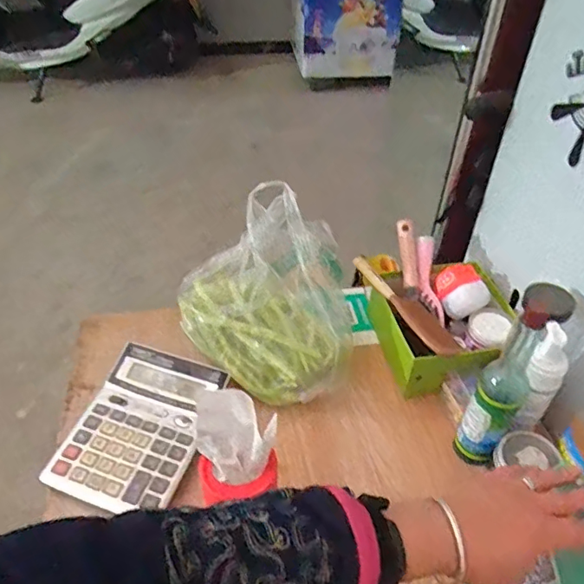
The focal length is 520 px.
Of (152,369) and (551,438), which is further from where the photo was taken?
(152,369)

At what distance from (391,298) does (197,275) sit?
26.2cm

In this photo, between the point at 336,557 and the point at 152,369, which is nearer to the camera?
the point at 336,557

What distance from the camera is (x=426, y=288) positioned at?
2.409ft

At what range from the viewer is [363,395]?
2.254 ft

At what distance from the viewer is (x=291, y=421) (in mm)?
643

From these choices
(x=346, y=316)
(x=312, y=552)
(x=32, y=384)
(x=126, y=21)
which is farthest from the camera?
(x=126, y=21)

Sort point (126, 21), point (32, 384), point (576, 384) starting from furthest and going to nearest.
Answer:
point (126, 21), point (32, 384), point (576, 384)

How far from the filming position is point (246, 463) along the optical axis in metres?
0.455

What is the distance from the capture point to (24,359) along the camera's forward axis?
4.774ft

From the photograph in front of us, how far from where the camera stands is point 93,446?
601 millimetres

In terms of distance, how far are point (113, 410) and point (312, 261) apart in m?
0.316

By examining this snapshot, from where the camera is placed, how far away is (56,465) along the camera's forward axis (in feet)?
1.911

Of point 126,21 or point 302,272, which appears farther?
point 126,21

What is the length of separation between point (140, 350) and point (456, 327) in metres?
0.435

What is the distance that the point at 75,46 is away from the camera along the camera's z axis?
2.535m

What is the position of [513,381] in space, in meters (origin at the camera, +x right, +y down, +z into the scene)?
(0.225, 0.091, 0.530)

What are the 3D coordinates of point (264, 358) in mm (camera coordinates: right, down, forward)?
(-33, 81, 640)

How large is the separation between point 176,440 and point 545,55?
23.93 inches

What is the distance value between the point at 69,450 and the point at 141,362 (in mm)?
133

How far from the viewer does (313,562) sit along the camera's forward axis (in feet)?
1.045

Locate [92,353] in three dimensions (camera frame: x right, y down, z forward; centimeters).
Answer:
(-27.1, 8.4, 70.9)

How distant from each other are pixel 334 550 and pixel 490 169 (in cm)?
57.3
